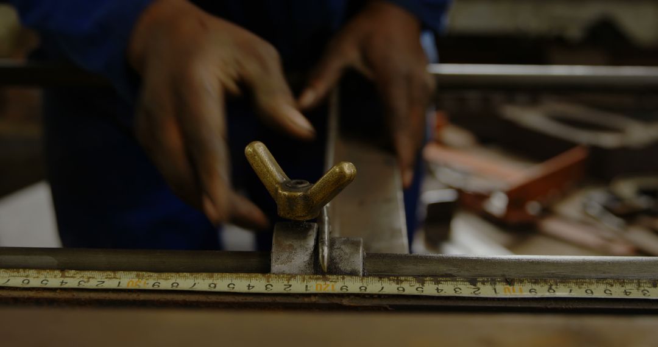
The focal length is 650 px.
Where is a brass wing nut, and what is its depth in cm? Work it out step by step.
Location: (297, 190)
Opposite edges: (247, 159), (336, 195)
Apparent span = sqrt((336 - 247)**2 + (195 - 159)**2) = 96 px
Physical span ~ 5.1 cm
Depth = focal length * physical span / apparent span = 650 * 5.1 / 96 = 34.5 cm
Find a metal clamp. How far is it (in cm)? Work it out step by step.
Location: (301, 211)
Opposite edges: (256, 141), (334, 273)
Apparent span = sqrt((334 - 256)**2 + (273 - 141)**2) = 153 px
Physical span ~ 8.4 cm
Depth = focal length * physical span / apparent span = 650 * 8.4 / 153 = 35.7 cm
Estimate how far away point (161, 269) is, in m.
0.364
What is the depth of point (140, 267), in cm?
36.4
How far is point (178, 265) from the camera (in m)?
0.364
